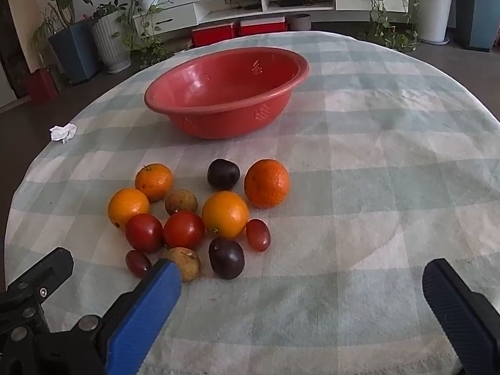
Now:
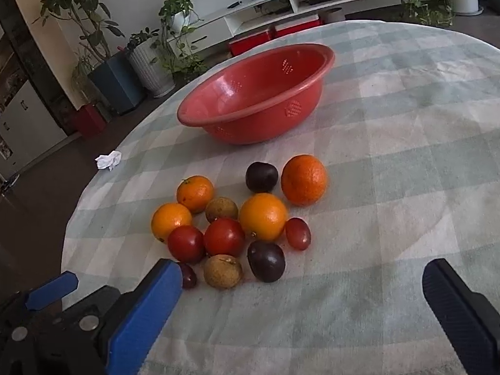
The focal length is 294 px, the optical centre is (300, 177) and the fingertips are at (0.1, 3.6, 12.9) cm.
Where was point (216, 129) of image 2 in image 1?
[182, 120]
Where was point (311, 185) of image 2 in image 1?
[276, 190]
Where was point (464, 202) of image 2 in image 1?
[415, 224]
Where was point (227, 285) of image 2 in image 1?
[185, 279]
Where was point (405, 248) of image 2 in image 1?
[359, 259]
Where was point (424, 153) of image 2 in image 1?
[382, 174]
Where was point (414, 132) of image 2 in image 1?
[375, 153]
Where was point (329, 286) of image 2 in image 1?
[286, 288]
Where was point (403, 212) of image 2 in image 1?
[359, 226]
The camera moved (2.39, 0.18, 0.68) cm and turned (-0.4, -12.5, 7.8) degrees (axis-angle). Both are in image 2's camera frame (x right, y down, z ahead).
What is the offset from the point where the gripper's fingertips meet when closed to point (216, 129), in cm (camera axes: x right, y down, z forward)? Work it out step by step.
Match in image 1: (182, 120)
Lens distortion: too large to triangulate
Depth ≈ 29.2 cm
Right of the camera ≈ -8.7 cm
Down from the camera ≈ -5.0 cm
From the fingertips = (right, down, depth) - fingertips = (-8.7, -5.0, 29.2) - (0.1, 3.6, 12.9) = (-8.8, -8.6, 16.3) cm
Between the fingers? no
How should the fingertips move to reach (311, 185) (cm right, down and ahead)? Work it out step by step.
Match in image 1: (276, 190)
Lens distortion: small
With the camera's turn undone = (276, 190) rotated by (0.4, 12.5, -7.8) degrees = (342, 187)
Shift in x = 342 - 311 = 31 px
Pixels from centre = 342 - 300 = 42 px
Depth = (focal length · move right - pixels from centre · move ahead) / shift = (294 · 2.39 - 42 · 0.68) / 31 = (702.66 - 28.56) / 31 = 674.1 / 31 = 21.7 cm
Right of the camera = (x - centre x) · depth / focal length = (311 - 300) · 21.7 / 294 = 0.8 cm
Down from the camera = (y - centre y) · depth / focal length = (185 - 177) · 21.7 / 294 = 0.6 cm
From the fingertips = (right, down, depth) - fingertips = (0.8, 0.6, 21.7) - (0.1, 3.6, 12.9) = (0.7, -3.0, 8.8) cm
Between the fingers? no
